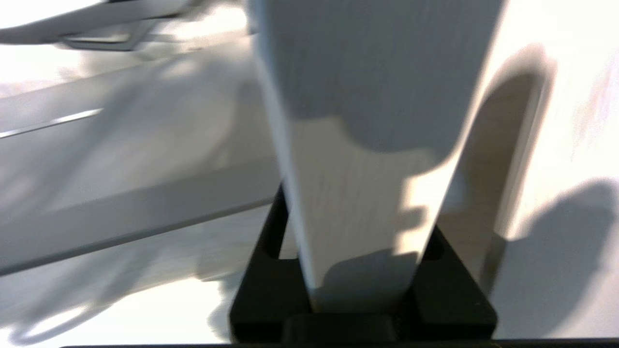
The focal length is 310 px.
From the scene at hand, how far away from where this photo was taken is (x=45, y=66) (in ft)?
2.31

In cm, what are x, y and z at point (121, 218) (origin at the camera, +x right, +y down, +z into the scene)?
(-15.9, 3.8, 26.1)

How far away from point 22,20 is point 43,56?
0.23m

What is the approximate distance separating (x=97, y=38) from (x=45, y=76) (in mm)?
233

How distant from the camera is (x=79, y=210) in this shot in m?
0.28

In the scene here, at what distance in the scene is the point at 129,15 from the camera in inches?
21.81

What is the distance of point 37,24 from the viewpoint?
520 mm

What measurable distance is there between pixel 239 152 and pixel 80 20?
0.47 metres

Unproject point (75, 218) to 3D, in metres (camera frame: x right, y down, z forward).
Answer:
(-0.205, 0.039, 0.271)

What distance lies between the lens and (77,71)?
0.71 meters

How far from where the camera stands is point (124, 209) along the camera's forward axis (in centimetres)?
27.0

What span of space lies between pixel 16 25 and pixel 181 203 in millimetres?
520

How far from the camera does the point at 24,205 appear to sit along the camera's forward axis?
0.30 m

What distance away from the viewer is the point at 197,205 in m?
0.26

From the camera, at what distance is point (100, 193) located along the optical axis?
296 millimetres

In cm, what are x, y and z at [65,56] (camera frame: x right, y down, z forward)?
(-55.5, -26.7, 70.1)

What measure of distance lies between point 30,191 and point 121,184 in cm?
11.1
